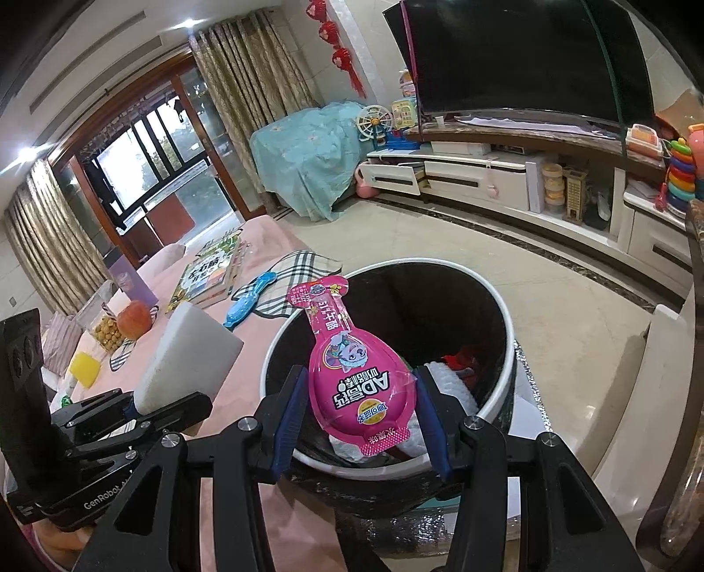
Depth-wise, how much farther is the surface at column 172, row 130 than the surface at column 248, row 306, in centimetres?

218.9

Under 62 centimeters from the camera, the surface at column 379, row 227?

No.

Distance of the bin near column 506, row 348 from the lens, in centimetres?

14.8

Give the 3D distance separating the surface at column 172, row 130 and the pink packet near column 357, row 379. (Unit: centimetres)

428.6

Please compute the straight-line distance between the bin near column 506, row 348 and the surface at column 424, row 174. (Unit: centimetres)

135.2

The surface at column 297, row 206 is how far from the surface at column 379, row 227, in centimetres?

74.4

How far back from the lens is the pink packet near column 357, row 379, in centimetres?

10.8

